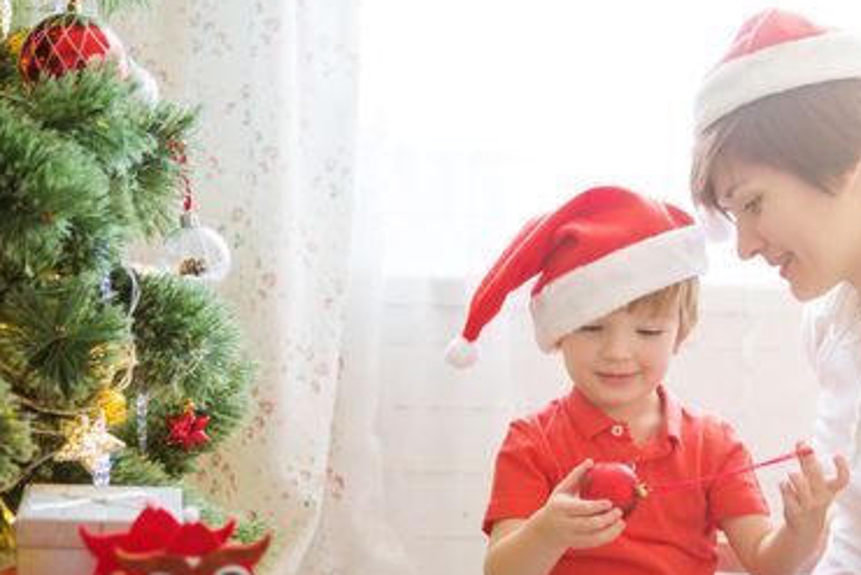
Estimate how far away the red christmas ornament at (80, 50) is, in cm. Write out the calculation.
Edges: (18, 59), (124, 51)
Real size ≈ 11.0 cm
Apparent size = √((124 − 18)² + (59 − 51)²) = 106 px
Focal length ≈ 1350 px
Distance = focal length × real size ÷ apparent size = 1350 × 11.0 ÷ 106 = 140.1 cm
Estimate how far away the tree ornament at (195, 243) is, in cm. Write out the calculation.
Edges: (168, 236), (227, 275)
Real size ≈ 8.6 cm
Apparent size = √((227 − 168)² + (275 − 236)²) = 71 px
Distance = focal length × real size ÷ apparent size = 1350 × 8.6 ÷ 71 = 163.5 cm
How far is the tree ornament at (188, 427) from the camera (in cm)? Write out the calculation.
Edges: (187, 401), (187, 452)
Real size ≈ 6.1 cm
Apparent size = 452 − 401 = 51 px
Distance = focal length × real size ÷ apparent size = 1350 × 6.1 ÷ 51 = 161.5 cm
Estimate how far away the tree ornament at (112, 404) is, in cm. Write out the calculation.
Edges: (110, 387), (110, 426)
Real size ≈ 4.4 cm
Apparent size = 426 − 387 = 39 px
Distance = focal length × real size ÷ apparent size = 1350 × 4.4 ÷ 39 = 152.3 cm
